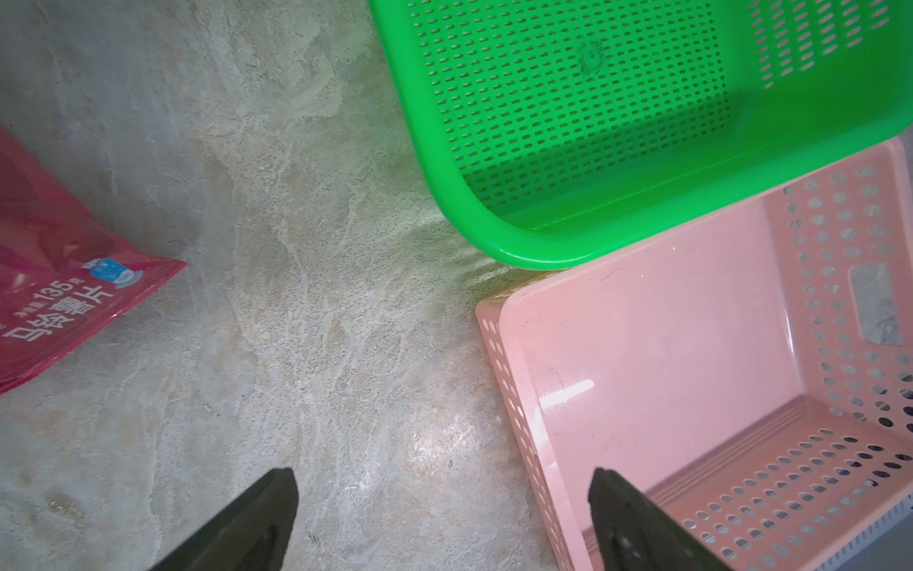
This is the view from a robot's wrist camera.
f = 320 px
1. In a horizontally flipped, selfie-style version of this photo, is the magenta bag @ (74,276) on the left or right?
right
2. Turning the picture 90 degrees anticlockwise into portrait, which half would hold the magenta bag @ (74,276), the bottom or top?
bottom
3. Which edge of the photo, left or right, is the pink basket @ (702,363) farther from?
left
